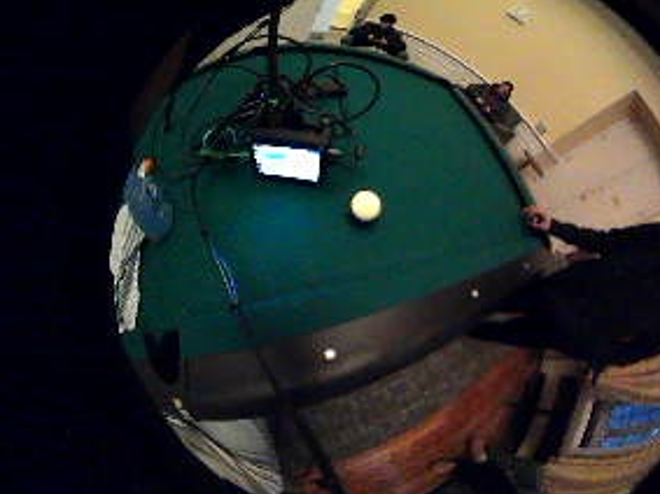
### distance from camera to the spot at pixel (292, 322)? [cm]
23 cm

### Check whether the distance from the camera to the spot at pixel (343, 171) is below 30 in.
Yes

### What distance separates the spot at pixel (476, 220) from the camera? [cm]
31 cm

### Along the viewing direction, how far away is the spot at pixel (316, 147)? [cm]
22 cm

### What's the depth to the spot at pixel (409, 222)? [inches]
12 in

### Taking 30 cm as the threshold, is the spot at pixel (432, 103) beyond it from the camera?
Yes

